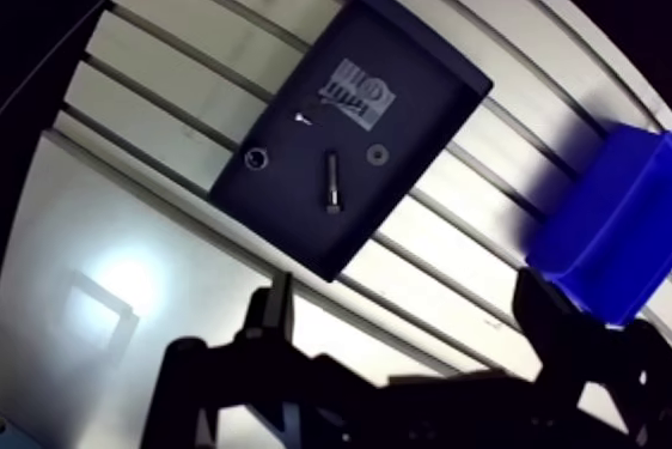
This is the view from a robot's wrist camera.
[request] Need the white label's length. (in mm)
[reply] 51
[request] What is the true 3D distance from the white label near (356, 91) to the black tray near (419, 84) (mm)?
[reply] 50
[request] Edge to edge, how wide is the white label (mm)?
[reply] 36
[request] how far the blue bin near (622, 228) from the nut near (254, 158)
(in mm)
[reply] 359
